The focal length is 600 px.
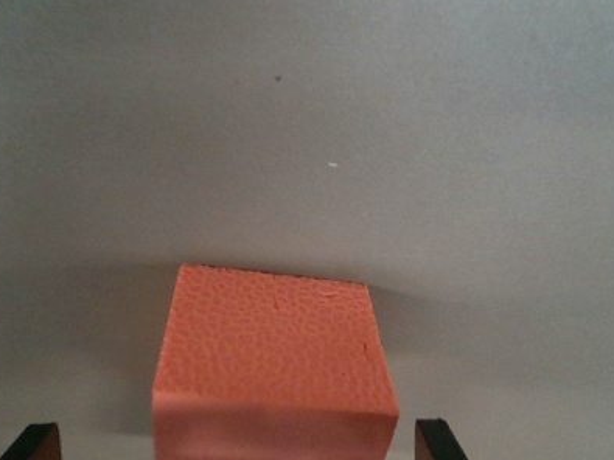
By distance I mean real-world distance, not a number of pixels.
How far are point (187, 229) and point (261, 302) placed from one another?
1.25 inches

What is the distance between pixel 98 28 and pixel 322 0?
2.28 inches

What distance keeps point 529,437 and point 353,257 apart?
101 mm

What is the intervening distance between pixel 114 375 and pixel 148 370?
1.2 centimetres

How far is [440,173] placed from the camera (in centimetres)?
17.3

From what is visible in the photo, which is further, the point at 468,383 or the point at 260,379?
the point at 468,383

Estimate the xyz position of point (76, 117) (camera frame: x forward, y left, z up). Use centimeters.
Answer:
(16.2, 6.3, 3.1)

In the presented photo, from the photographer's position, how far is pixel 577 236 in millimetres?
184

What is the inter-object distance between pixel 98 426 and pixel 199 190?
10.3cm

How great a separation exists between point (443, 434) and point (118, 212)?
107mm

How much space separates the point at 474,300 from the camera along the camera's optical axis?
194 mm

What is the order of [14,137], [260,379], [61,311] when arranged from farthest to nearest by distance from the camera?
[61,311] > [14,137] > [260,379]

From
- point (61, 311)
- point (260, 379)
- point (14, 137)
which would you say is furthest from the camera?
point (61, 311)

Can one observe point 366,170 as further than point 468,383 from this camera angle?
No

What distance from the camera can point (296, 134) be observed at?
0.545 ft

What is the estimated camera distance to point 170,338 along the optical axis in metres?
0.152

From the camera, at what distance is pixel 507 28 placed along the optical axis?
0.506ft

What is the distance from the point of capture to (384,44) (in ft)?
0.509

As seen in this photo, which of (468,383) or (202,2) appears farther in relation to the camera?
(468,383)

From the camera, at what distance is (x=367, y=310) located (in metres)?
0.175

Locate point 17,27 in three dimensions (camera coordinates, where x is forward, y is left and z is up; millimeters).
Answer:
(150, 75, 52)

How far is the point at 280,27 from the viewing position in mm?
152

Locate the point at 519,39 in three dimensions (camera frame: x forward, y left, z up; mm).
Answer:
(156, -55, 49)
